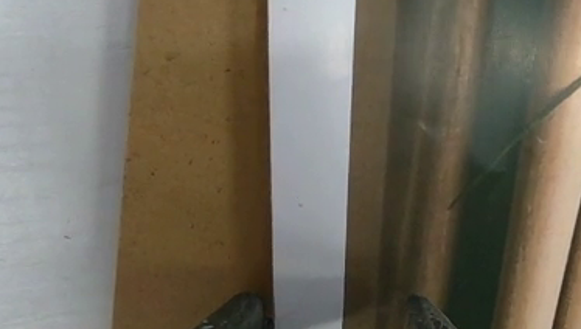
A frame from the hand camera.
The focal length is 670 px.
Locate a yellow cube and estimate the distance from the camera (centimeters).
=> yellow cube not visible
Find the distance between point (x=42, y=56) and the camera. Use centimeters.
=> 12.2 cm
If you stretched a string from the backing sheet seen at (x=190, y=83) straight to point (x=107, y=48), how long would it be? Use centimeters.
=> 1.5 cm
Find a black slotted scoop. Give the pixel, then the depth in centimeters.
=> not in view
